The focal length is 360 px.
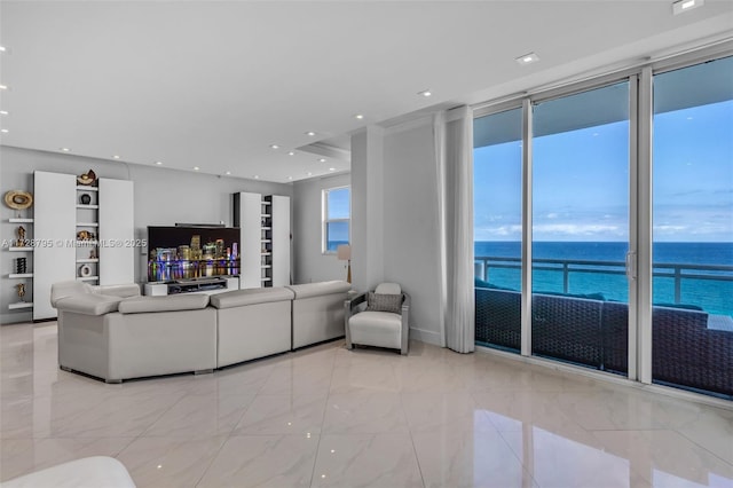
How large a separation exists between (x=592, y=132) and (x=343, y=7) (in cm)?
294

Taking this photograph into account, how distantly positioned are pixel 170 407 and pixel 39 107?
351 centimetres

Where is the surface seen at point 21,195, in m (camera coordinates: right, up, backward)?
(-5.64, 0.79, -5.93)

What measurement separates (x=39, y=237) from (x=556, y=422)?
304 inches

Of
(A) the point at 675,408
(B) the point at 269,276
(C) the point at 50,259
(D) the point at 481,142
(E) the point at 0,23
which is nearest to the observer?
(E) the point at 0,23

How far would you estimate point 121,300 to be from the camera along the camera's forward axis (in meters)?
3.61

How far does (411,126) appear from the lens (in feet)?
16.6

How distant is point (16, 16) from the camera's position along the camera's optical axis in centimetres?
234

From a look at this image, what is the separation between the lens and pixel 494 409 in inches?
117

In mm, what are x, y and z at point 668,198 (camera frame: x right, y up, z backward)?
(2734, 410, -3293)

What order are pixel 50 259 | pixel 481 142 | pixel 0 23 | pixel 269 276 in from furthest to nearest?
pixel 269 276, pixel 50 259, pixel 481 142, pixel 0 23

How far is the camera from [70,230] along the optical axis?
630 cm

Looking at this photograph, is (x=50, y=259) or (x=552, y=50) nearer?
(x=552, y=50)

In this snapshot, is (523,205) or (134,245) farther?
(134,245)

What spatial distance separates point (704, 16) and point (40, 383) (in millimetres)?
6163

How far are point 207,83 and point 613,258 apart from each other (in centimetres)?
423

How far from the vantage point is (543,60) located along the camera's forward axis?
2.96m

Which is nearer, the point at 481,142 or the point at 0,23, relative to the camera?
the point at 0,23

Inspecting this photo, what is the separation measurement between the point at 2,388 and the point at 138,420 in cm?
173

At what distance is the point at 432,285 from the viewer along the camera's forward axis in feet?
16.0

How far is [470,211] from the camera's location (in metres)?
4.44

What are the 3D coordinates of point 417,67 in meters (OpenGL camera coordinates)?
(0.43, 1.49, -3.05)

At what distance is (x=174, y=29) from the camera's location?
8.05ft
